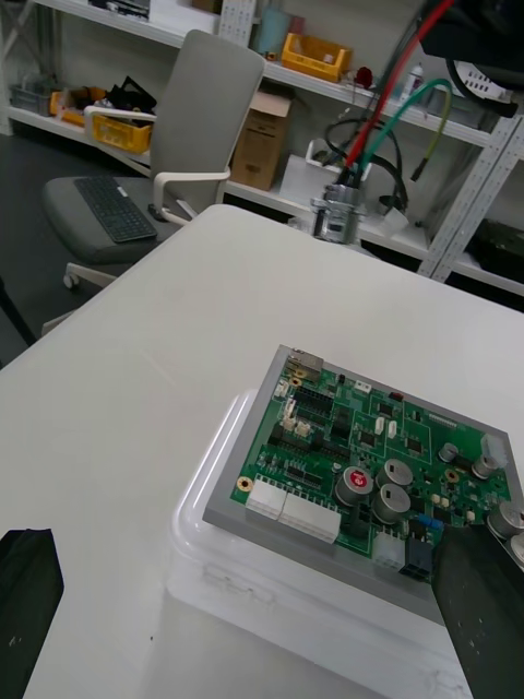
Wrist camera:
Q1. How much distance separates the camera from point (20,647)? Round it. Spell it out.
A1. eight centimetres

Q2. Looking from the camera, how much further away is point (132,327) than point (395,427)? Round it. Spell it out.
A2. twenty-five centimetres

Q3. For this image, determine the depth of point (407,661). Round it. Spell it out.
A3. twenty-five centimetres

